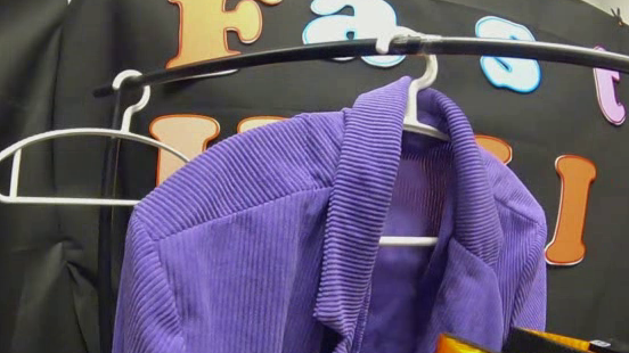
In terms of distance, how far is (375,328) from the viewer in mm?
271

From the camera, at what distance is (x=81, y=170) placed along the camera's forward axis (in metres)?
0.73

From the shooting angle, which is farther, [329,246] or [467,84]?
[467,84]

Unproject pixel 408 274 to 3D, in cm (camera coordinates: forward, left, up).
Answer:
(27.2, -7.7, -8.5)

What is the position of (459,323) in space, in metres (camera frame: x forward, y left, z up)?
(0.235, -0.113, -0.117)

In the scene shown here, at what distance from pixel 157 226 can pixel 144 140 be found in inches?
11.74

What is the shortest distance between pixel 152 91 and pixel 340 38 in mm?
432

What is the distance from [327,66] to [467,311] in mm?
629

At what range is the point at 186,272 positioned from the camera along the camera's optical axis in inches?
6.74

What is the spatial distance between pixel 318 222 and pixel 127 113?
321 mm

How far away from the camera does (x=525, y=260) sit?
277 mm

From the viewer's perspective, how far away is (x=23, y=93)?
2.003ft

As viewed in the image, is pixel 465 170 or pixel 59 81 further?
pixel 59 81

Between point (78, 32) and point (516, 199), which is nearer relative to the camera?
point (516, 199)

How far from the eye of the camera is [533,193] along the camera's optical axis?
0.71 metres

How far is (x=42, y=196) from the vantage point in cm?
66.0

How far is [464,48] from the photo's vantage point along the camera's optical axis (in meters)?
0.26

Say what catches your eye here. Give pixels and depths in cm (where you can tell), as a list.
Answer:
- empty white hanger (52,164)
- purple ribbed jacket (258,285): 19.5 cm
- black rail (521,47): 24.0 cm
